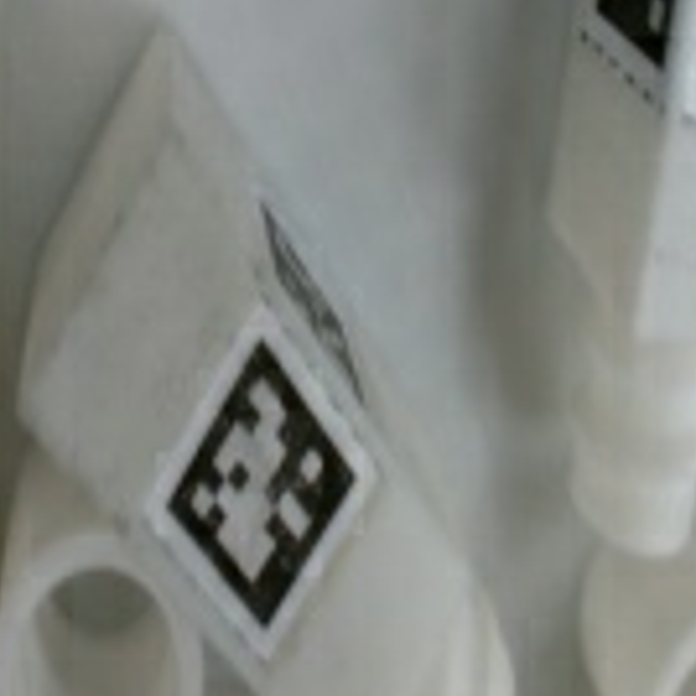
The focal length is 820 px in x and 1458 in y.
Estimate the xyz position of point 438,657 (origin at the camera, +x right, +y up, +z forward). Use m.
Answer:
(0.015, -0.029, 0.139)

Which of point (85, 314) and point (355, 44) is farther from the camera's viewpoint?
point (355, 44)

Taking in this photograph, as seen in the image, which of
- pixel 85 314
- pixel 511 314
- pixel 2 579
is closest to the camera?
pixel 85 314

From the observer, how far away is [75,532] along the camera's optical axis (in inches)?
4.64

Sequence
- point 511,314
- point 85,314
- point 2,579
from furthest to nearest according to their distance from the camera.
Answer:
point 511,314 → point 2,579 → point 85,314

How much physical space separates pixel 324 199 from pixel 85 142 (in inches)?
1.58

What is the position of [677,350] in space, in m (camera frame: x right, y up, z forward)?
(0.051, 0.000, 0.133)

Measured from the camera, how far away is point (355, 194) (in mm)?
143

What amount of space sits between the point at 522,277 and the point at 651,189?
3.6 centimetres

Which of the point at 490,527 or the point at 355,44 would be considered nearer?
the point at 355,44

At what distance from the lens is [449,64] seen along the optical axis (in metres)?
0.141

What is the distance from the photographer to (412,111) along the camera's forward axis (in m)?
0.141

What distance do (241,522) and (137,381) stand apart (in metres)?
0.020

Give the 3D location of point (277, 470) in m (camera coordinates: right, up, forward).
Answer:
(-0.010, -0.010, 0.117)

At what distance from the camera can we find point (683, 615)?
0.502 feet

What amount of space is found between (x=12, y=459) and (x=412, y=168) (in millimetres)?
74

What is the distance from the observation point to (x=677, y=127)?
118mm

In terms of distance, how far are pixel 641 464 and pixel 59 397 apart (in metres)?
0.093

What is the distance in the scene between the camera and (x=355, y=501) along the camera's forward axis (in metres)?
0.122

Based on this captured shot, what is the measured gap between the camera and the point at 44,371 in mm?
105

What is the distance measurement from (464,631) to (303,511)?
0.122 ft

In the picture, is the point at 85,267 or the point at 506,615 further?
the point at 506,615

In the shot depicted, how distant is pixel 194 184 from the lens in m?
0.104
